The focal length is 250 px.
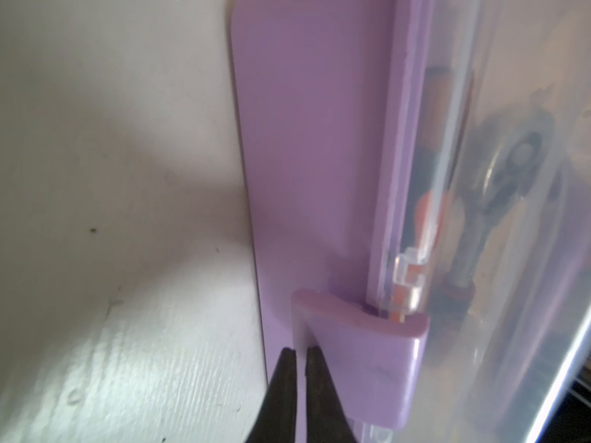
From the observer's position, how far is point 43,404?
70mm

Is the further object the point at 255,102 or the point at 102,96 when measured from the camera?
the point at 255,102

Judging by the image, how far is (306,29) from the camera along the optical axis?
0.236ft

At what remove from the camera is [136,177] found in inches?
3.08

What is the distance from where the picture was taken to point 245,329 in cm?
13.9

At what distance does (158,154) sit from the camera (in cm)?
8.2

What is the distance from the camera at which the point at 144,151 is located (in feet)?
0.258

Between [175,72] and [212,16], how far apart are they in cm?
2.6

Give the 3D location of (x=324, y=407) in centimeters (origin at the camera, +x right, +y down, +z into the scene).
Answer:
(0.8, 4.6, 6.5)

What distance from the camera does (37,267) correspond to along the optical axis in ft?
0.209

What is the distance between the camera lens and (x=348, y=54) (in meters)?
0.065

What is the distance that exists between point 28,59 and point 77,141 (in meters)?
0.017

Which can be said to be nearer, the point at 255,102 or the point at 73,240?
the point at 73,240

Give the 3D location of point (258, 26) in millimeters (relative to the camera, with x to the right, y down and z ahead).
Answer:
(-12, -60, 82)

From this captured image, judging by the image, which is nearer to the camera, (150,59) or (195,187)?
(150,59)

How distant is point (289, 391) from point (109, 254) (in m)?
0.066
